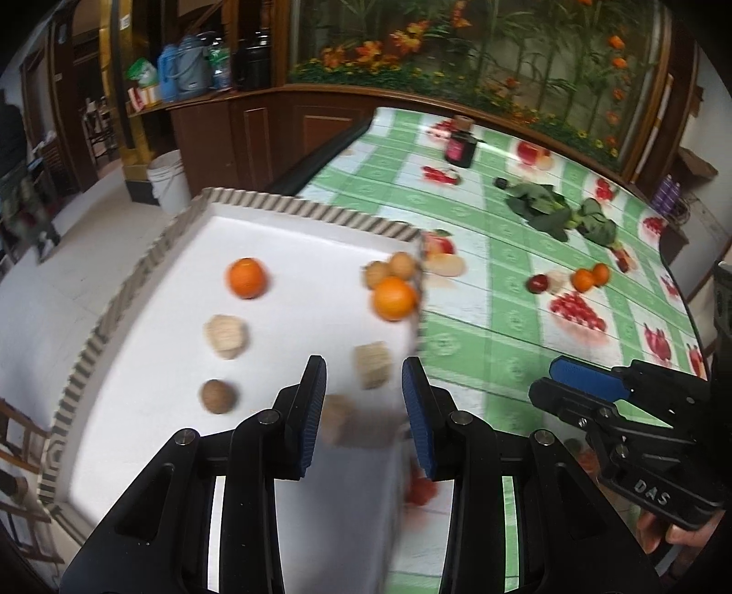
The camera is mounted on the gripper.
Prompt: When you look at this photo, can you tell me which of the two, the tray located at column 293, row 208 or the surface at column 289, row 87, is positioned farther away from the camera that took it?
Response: The surface at column 289, row 87.

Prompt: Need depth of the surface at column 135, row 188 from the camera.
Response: 148.1 cm.

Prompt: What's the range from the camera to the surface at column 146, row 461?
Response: 12.0 cm.

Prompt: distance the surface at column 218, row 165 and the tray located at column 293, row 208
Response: 135.9 cm.

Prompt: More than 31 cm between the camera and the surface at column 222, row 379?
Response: No.

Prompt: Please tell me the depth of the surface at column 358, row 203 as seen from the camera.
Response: 33.2 cm.

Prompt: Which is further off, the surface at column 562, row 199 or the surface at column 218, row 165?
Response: The surface at column 218, row 165.

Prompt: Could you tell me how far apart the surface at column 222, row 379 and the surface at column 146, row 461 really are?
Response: 8.5 cm.

